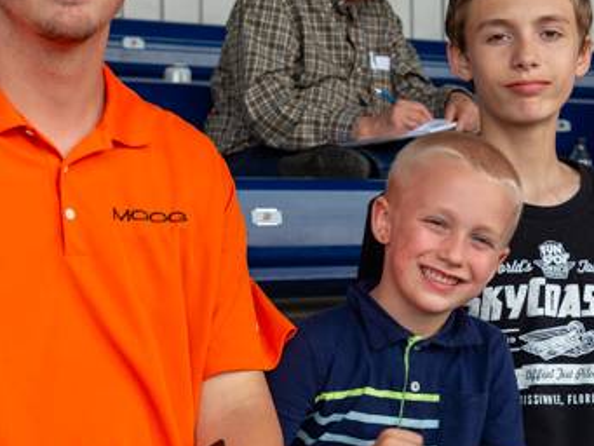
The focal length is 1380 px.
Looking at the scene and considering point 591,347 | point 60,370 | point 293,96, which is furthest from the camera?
point 293,96

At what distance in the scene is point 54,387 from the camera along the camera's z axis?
4.91ft

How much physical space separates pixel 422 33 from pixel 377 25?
7.10 feet

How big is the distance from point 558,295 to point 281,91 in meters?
1.60

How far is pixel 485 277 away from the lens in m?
1.74

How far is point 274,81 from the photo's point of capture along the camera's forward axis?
342 centimetres

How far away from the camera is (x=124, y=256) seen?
156cm

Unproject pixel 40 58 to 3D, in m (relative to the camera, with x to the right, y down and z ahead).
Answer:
(-0.29, -0.19, 1.59)

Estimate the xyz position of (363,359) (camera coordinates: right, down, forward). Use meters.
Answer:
(0.08, 0.17, 1.71)

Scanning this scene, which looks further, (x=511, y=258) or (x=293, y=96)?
(x=293, y=96)

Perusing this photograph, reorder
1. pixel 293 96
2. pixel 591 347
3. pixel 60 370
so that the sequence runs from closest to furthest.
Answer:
1. pixel 60 370
2. pixel 591 347
3. pixel 293 96

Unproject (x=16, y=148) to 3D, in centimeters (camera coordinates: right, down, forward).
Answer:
(-30, -8, 155)

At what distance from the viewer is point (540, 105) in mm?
2002

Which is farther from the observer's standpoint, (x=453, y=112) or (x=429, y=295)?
(x=453, y=112)

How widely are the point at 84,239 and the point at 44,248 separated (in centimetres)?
4

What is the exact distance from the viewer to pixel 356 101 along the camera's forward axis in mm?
3655

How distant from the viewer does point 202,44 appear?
4883mm

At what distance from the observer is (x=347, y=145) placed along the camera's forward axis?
3.22 meters

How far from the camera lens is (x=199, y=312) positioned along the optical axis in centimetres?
162

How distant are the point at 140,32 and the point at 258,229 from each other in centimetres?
221

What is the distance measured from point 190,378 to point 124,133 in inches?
11.6

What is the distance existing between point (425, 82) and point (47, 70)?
245cm
